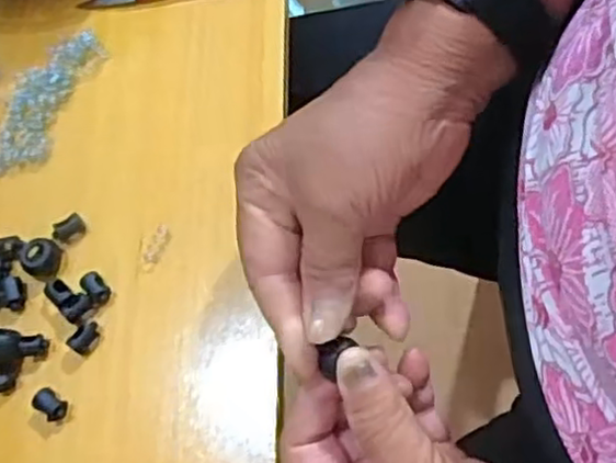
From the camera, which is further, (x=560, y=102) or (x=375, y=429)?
(x=375, y=429)

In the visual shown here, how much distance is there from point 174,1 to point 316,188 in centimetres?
20.1

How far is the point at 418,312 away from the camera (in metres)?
0.814

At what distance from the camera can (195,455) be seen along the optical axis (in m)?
0.333

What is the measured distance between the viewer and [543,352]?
11.14 inches

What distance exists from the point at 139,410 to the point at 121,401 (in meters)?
0.010

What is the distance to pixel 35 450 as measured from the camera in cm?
34.6

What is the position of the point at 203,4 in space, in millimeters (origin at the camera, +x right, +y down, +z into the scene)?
(-59, -128, 424)

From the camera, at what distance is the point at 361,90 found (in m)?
0.286

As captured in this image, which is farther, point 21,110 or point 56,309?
point 21,110

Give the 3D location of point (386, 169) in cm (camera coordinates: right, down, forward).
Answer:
(3.0, -2.3, 28.2)

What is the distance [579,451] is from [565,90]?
13.2cm

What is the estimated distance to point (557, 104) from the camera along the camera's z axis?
265 mm

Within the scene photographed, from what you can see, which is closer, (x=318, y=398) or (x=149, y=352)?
(x=318, y=398)

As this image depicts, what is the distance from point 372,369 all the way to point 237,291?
8.9 centimetres

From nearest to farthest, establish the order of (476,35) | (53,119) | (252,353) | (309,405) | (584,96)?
(584,96) → (476,35) → (309,405) → (252,353) → (53,119)

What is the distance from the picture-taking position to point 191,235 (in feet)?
1.223

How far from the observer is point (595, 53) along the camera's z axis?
25.0cm

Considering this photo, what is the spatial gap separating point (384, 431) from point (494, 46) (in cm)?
15.2

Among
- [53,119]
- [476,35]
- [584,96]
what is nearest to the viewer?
[584,96]

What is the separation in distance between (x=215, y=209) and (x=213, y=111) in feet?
0.194

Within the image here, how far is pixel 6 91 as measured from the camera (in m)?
0.414

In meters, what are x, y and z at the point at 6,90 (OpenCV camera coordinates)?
(-0.159, -0.076, 0.415)
